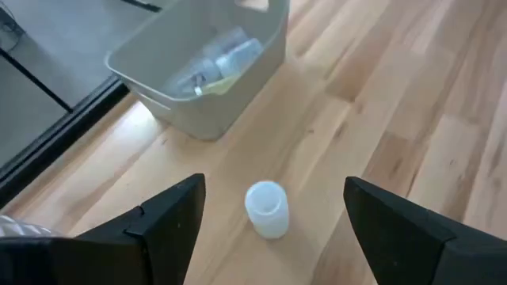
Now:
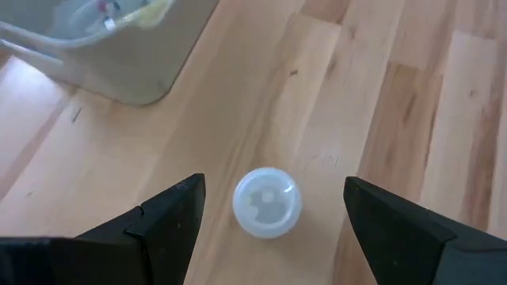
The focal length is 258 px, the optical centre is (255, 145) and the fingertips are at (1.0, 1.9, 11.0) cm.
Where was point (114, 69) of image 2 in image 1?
[196, 116]
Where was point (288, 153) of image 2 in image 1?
[296, 188]
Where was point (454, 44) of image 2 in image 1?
[441, 125]
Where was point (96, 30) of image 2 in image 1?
[189, 92]
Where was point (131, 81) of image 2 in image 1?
[203, 124]
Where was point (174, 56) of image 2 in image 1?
[232, 111]
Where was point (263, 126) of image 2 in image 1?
[282, 166]
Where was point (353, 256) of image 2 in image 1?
[331, 264]
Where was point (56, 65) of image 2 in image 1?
[164, 110]
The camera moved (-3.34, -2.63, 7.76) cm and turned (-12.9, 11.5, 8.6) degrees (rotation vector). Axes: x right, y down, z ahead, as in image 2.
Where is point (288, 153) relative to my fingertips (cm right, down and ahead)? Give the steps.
In image 1: (296, 188)
Lens distortion: small
With the camera's turn undone = (296, 188) rotated by (12.9, -11.5, -8.6) degrees = (245, 127)
Parallax in x = 245 - 288 = -43 px
Pixels from centre = 245 - 255 = -10 px
Depth = (focal length * move right - pixels from centre * move ahead) / parallax = (258 * (-3.34) - (-10) * 7.76) / (-43) = (-861.72 - (-77.6)) / (-43) = -784.12 / (-43) = 18.2 cm
Right of the camera = (x - centre x) * depth / focal length = (288 - 255) * 18.2 / 258 = 2.3 cm
Down from the camera = (y - centre y) * depth / focal length = (153 - 145) * 18.2 / 258 = 0.6 cm
From the fingertips = (right, down, depth) - fingertips = (2.3, 0.6, 18.2) - (1.0, 1.9, 11.0) = (1.3, -1.3, 7.2) cm
Is that point where the fingertips would close? no
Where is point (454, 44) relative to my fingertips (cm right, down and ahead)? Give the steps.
In image 1: (441, 125)
Lens distortion: small
With the camera's turn undone = (441, 125) rotated by (12.9, -11.5, -8.6) degrees = (370, 48)
Parallax in x = 370 - 454 = -84 px
Pixels from centre = 370 - 255 = 115 px
Depth = (focal length * move right - pixels from centre * move ahead) / parallax = (258 * (-3.34) - 115 * 7.76) / (-84) = (-861.72 - 892.4) / (-84) = -1754.12 / (-84) = 20.9 cm
Right of the camera ≈ 16.4 cm
Down from the camera ≈ -8.2 cm
From the fingertips = (right, down, depth) - fingertips = (16.4, -8.2, 20.9) - (1.0, 1.9, 11.0) = (15.4, -10.1, 9.9) cm
Is that point where the fingertips would close? no
